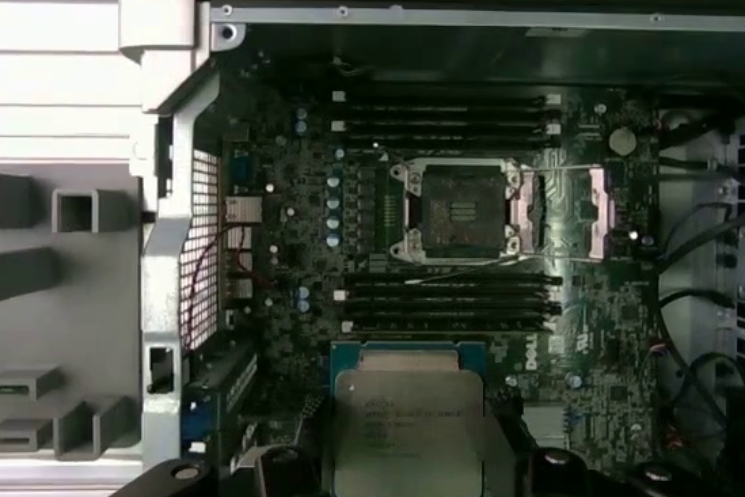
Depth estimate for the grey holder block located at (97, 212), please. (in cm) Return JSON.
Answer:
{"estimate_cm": 35.2}
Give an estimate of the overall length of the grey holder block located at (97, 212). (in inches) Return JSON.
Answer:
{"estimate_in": 2.1}
